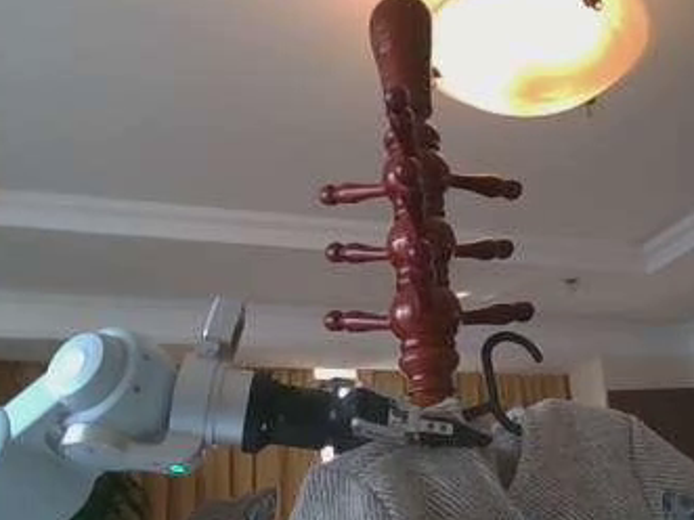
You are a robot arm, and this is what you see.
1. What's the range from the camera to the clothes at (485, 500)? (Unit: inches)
24.6 in
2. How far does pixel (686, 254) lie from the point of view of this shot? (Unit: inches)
159.7 in
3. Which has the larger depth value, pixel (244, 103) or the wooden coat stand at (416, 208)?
pixel (244, 103)
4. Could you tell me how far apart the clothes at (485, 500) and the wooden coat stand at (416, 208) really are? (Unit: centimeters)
45.4 cm
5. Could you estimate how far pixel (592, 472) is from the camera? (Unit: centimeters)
67.5 cm
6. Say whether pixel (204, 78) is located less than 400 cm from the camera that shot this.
yes
